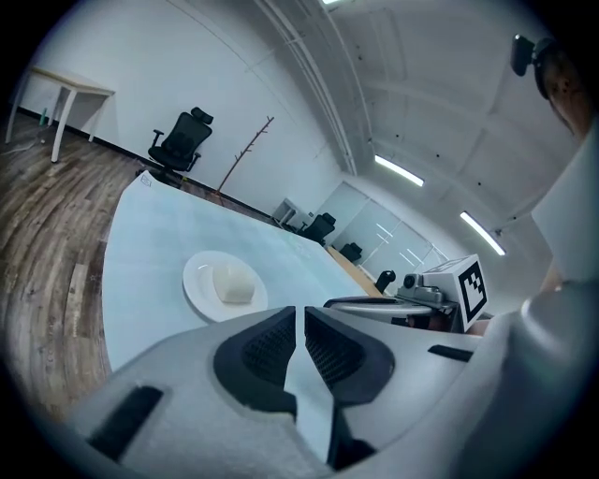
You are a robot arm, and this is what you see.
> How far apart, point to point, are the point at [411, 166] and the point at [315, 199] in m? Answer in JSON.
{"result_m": 2.90}
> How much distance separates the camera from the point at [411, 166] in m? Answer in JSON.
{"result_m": 2.84}
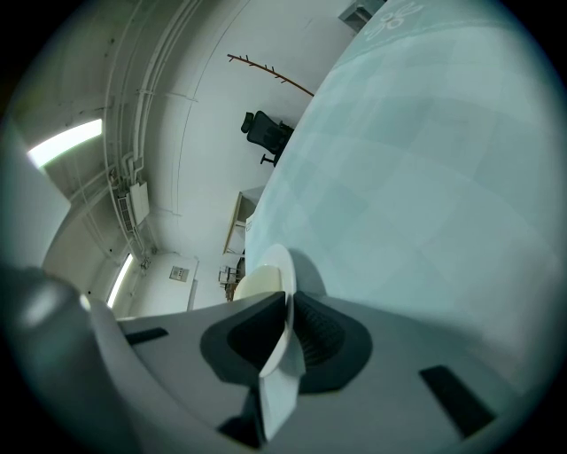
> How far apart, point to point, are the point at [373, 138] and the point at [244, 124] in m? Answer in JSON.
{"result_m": 2.46}
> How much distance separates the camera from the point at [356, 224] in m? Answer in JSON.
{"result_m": 0.10}
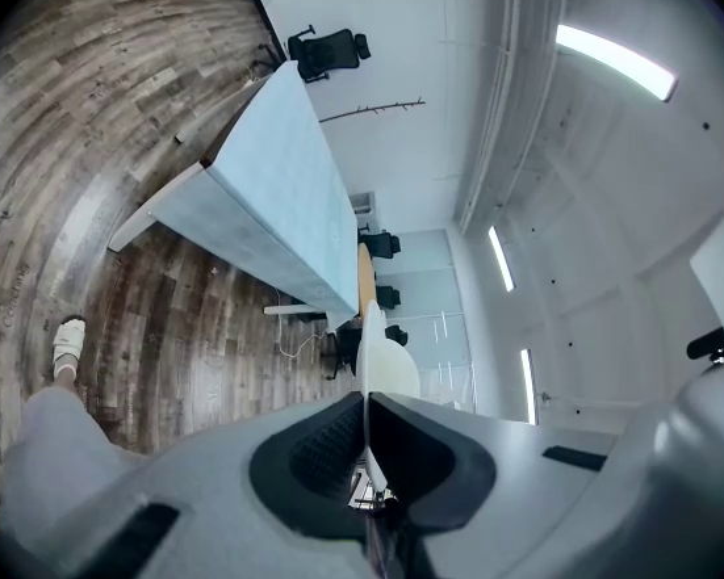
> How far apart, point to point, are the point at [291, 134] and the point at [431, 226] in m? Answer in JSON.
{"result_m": 4.07}
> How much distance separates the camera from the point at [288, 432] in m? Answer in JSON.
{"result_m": 0.06}
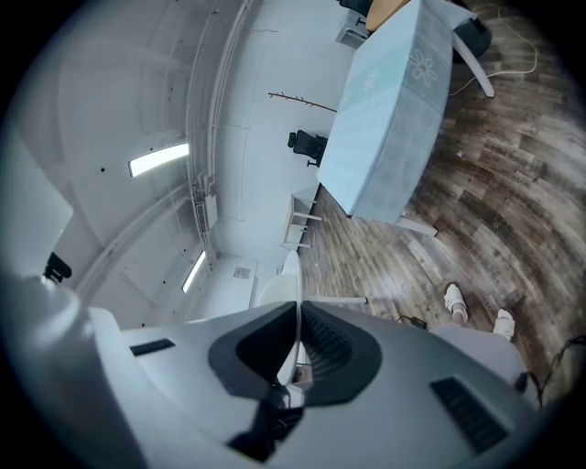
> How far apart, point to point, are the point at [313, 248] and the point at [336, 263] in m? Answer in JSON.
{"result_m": 1.11}
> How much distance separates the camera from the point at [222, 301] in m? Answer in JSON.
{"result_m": 3.64}
